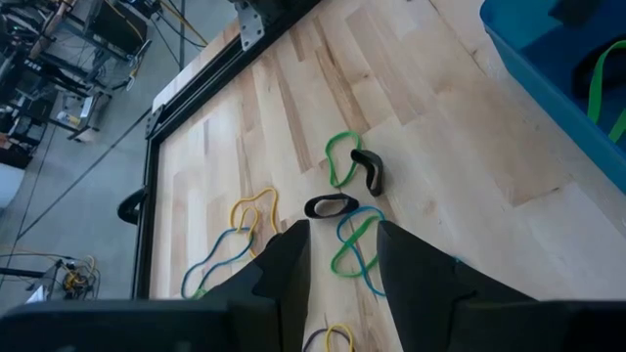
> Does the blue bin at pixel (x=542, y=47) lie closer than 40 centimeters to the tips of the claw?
yep
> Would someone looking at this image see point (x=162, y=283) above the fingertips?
nope
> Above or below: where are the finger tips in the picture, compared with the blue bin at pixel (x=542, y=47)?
below
